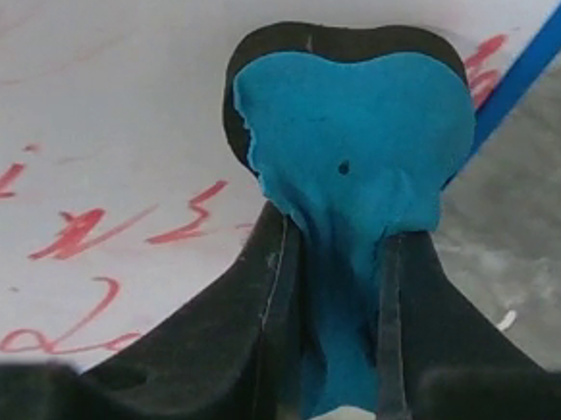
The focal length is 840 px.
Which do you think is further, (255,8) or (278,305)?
(255,8)

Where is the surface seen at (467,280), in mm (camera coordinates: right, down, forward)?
(60, 22, 265)

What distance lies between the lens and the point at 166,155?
0.517 ft

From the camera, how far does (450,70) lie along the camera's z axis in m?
0.12

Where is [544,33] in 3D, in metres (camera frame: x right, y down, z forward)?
(0.044, -0.029, 0.133)

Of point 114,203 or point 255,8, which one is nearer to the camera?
point 255,8

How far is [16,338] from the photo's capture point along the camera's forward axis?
21.5cm

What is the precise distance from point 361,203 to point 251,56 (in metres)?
0.03

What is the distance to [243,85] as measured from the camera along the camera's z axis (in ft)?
0.42

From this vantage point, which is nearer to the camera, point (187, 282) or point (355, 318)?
point (355, 318)

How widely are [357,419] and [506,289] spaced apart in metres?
0.06

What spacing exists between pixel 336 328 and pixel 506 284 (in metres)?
0.15

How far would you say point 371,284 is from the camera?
125mm

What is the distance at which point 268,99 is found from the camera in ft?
0.41

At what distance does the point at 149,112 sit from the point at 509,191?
0.15 meters

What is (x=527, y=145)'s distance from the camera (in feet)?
0.84

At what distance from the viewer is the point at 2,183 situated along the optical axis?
164 millimetres

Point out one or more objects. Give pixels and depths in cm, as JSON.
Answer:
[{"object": "eraser", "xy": [347, 114], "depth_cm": 12.2}]
